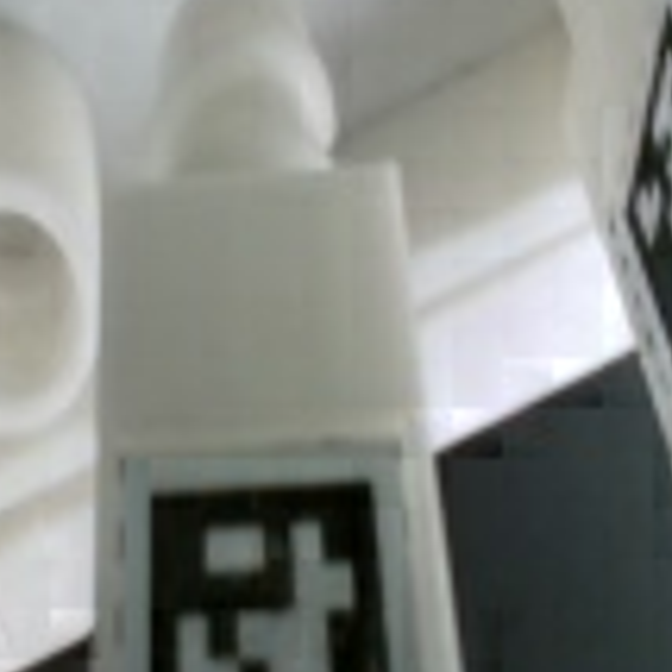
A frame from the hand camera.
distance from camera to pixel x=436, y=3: 194 millimeters
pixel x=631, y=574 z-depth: 275 millimeters
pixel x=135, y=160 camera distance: 195 millimeters
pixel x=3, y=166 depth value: 162 millimeters
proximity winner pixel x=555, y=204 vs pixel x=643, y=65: Pixel x=643, y=65
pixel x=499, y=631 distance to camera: 274 millimeters
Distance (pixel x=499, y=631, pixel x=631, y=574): 35 millimeters
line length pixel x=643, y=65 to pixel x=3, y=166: 100 millimeters
